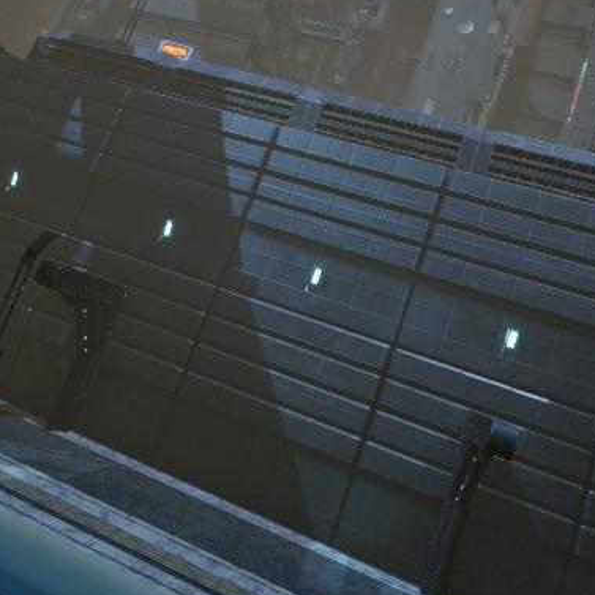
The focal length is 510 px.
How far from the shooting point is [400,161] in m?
16.1

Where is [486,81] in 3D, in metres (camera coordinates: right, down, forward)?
(11.32, -12.94, 28.79)

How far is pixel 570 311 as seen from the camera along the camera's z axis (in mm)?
14397

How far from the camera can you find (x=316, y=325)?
622 inches

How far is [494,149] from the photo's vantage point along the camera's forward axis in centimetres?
1602

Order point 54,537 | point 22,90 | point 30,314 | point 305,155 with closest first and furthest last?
point 54,537, point 305,155, point 30,314, point 22,90

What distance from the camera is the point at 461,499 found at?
529 inches

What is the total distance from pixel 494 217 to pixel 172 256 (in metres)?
10.6

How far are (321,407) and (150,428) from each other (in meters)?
5.55

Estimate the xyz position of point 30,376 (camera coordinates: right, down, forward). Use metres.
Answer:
(-8.98, 2.59, 17.67)

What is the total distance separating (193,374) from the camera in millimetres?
16355

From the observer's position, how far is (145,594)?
9.59m

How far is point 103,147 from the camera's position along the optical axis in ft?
60.3

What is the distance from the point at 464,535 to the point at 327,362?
19.8 feet

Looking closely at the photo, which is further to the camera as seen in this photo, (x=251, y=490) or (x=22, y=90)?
(x=22, y=90)

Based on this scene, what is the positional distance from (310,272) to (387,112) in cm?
632

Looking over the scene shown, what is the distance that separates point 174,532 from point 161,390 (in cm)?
520

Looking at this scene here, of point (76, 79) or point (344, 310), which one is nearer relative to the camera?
point (344, 310)

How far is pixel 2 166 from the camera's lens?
19.3 metres

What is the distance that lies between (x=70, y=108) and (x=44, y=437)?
11.8 meters

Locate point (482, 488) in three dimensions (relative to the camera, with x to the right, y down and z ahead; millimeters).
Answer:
(5133, 5211, 14218)

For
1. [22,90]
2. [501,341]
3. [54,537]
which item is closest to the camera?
[54,537]

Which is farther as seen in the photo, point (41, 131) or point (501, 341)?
point (41, 131)
